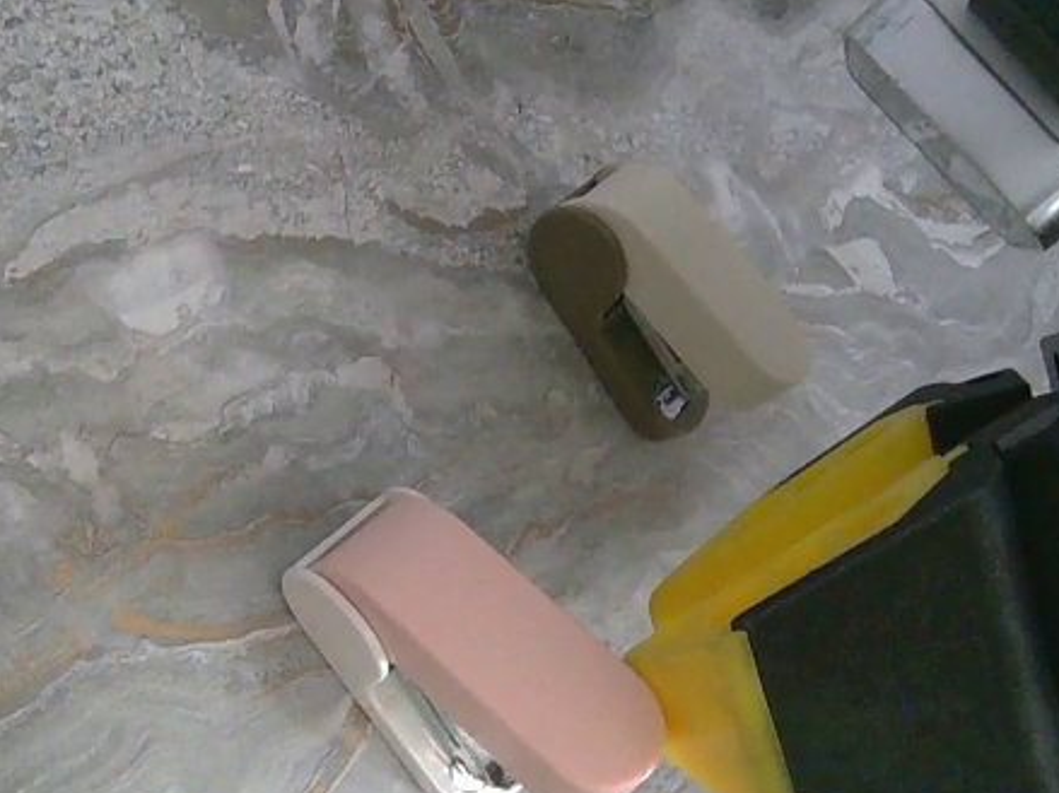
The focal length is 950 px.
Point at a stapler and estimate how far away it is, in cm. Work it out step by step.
Location: (676, 319)
Edge pixels: (589, 182), (736, 408)
Size in the image = √((736 - 589)² + (408 - 182)²) = 270 px
Actual size ≈ 6.0 cm
Distance from the camera = focal length · actual size / size in the image = 950 · 6.0 / 270 = 21.1 cm
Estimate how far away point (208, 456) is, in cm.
17.5
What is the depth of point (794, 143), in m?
0.298
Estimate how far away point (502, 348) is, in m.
0.219
